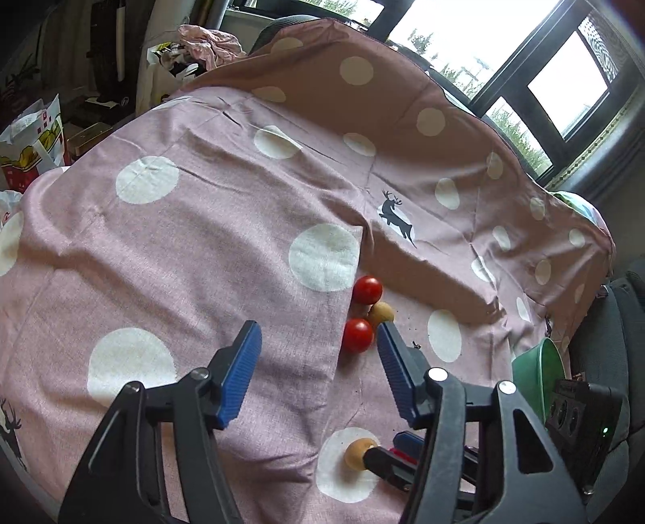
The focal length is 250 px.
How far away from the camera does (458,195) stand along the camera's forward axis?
44.1 cm

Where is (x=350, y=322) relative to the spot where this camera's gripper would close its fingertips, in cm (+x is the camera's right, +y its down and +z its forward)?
(2.3, 1.3, 6.8)

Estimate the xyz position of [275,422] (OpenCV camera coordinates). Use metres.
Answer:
(-0.030, 0.098, 0.129)

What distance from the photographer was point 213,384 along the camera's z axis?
0.232ft

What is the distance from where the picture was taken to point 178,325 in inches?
5.86

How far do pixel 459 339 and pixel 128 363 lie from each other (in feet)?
1.136

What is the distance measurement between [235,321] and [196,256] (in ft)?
0.204

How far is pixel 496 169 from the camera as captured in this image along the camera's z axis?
458 mm

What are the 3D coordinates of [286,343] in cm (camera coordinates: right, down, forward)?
(-2.5, 5.5, 16.5)

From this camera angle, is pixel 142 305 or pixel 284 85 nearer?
pixel 142 305

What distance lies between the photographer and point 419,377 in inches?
2.91

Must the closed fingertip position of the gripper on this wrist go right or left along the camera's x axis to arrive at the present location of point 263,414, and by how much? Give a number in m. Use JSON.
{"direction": "left", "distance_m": 0.037}

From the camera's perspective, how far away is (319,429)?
5.02 inches

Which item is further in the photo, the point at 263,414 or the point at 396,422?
the point at 396,422

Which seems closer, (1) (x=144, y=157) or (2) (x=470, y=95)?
(1) (x=144, y=157)

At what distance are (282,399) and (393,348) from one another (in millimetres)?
90

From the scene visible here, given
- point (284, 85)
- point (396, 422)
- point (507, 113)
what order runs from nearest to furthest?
point (396, 422) → point (284, 85) → point (507, 113)

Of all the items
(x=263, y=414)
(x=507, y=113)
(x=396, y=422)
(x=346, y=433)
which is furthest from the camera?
(x=507, y=113)

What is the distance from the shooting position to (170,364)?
0.436ft

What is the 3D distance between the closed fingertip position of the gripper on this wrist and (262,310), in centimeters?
6.5

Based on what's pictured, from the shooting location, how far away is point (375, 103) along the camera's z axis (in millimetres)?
413

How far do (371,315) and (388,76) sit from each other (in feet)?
1.540

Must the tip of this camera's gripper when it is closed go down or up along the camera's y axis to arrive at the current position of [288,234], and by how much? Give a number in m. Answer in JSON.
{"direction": "up", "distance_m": 0.062}

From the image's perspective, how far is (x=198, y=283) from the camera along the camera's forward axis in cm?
17.2

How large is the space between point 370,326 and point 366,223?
104mm

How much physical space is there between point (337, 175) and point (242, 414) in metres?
0.273

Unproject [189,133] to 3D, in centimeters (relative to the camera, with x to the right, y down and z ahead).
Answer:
(-16.0, -15.6, 23.5)
